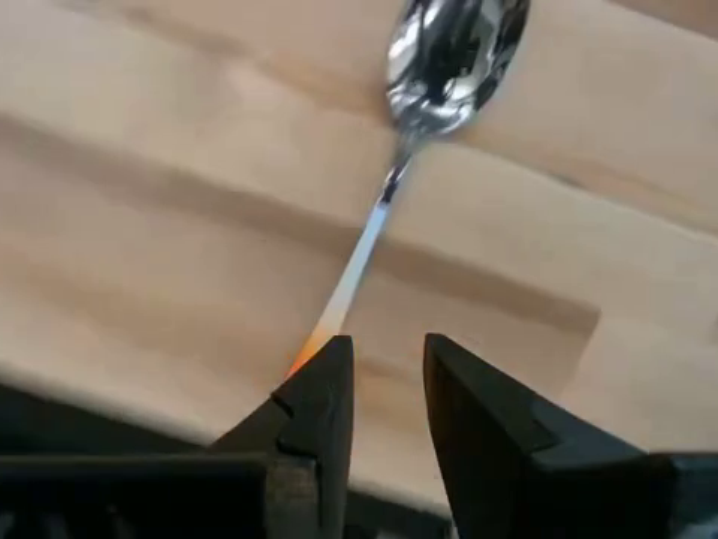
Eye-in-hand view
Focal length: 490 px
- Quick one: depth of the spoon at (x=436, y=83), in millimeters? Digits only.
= 150
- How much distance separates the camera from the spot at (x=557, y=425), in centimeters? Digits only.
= 6.7
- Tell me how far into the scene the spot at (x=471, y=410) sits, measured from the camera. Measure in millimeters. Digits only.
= 76
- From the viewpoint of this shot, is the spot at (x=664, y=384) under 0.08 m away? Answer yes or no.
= no
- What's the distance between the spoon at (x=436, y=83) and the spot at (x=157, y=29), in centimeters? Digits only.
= 8.9
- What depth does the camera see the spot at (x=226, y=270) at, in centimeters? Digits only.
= 17.2
